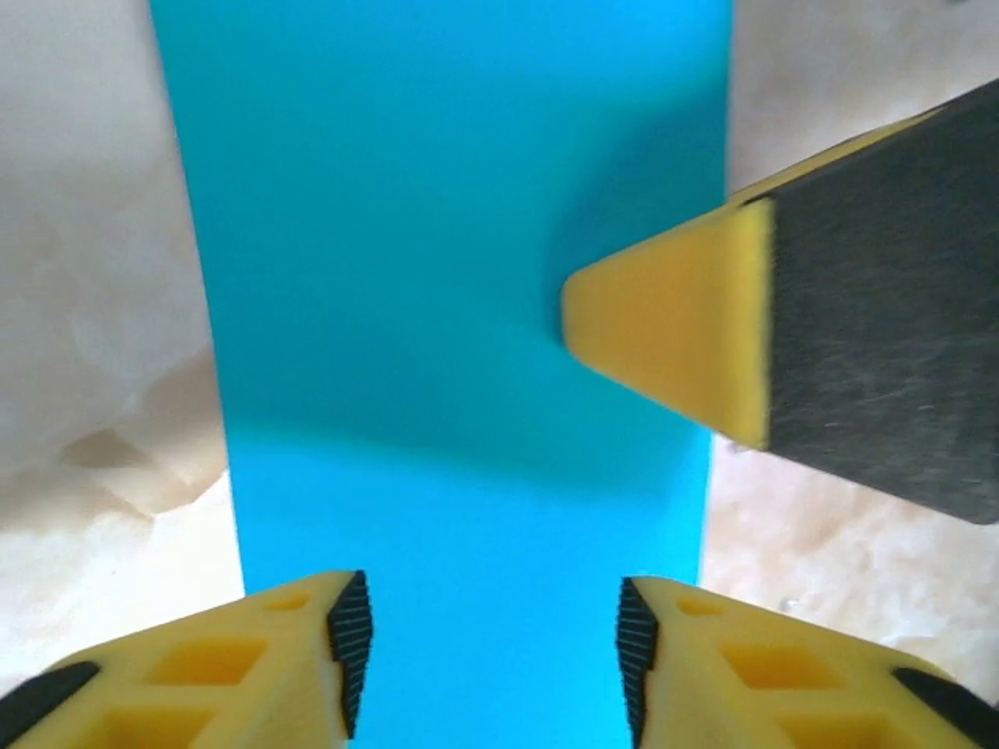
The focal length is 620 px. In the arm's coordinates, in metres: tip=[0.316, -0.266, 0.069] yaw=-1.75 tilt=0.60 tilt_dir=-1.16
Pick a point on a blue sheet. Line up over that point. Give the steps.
Blue sheet: pixel (408, 167)
Where the gripper would land: (372, 498)
Offset right in the image: about 0.009 m
Offset up in the image: about 0.075 m
Image right, in the arm's axes = (cos(yaw), sin(yaw)) = (cos(-1.75), sin(-1.75)) = (-0.178, -0.984)
Image up, in the arm's axes = (-sin(yaw), cos(yaw)) = (0.984, -0.178)
Move = offset right * image right + offset up * image up = 0.009 * (-0.178, -0.984) + 0.075 * (0.984, -0.178) = (0.072, -0.022) m
Goal = tip + move = (0.316, -0.266) + (0.072, -0.022) = (0.388, -0.288) m
Length of the move = sqrt(0.072^2 + (-0.022)^2) = 0.075 m
Lined up to begin with (within 0.02 m)? 0.075 >= 0.02, so no
